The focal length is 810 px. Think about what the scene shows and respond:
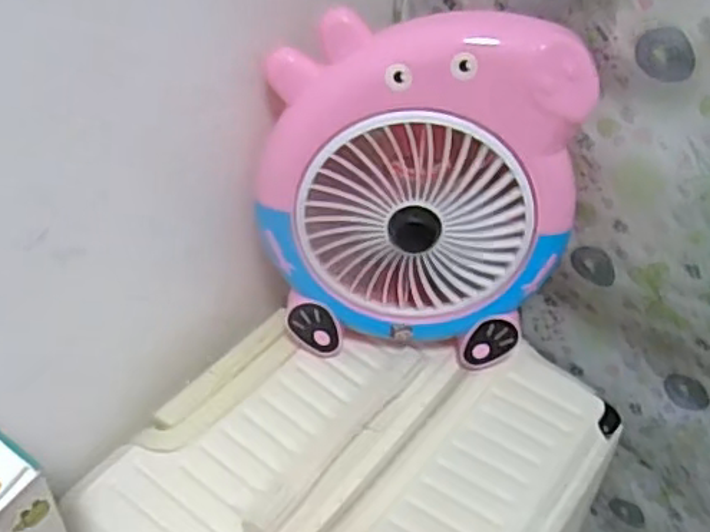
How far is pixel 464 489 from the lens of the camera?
638mm

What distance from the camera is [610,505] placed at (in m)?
0.935

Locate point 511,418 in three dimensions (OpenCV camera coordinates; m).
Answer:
(0.133, 0.128, 0.687)

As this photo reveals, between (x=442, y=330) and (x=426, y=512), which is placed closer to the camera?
(x=426, y=512)

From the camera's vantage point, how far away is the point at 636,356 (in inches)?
30.90

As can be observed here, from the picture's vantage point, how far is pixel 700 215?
62.2cm

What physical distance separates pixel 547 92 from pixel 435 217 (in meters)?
0.126

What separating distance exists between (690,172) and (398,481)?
33.0 cm

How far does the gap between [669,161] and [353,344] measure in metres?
0.309

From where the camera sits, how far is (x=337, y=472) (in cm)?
64.0

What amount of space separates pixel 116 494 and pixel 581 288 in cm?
44.1

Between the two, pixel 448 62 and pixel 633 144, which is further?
pixel 633 144

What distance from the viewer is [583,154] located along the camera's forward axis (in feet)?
2.182

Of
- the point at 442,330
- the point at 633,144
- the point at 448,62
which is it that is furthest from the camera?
the point at 442,330

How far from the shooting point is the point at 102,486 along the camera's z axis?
615 mm

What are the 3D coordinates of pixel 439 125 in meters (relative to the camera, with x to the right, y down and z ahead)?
(0.063, -0.103, 0.593)

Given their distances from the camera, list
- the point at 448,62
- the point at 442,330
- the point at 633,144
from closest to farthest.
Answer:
the point at 448,62 < the point at 633,144 < the point at 442,330

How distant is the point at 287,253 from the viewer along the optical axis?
66.3 cm

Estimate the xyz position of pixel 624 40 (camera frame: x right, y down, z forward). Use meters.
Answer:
(0.201, -0.168, 0.594)

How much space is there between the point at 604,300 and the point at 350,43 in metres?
0.351

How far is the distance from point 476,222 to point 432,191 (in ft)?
0.154

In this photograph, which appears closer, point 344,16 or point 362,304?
point 344,16

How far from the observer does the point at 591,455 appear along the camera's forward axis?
2.226 feet
